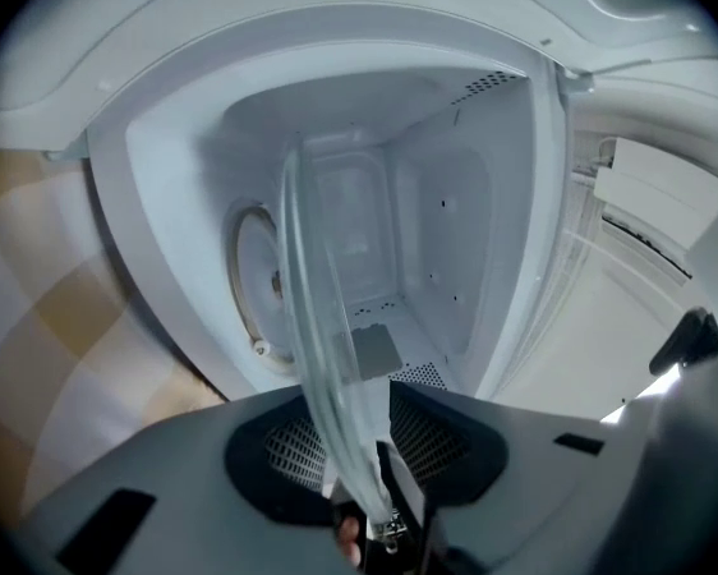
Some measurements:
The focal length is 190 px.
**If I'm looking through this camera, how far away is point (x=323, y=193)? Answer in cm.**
Its depth is about 29.9 cm.

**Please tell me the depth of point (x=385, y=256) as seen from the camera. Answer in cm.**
Maybe 36.3 cm.

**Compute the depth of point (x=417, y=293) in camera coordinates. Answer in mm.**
Somewhere near 326 mm.

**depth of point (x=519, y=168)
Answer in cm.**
7.4 cm.

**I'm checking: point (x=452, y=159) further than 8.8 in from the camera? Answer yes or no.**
No.

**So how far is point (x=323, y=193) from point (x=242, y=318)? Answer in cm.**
I get 24.8 cm.

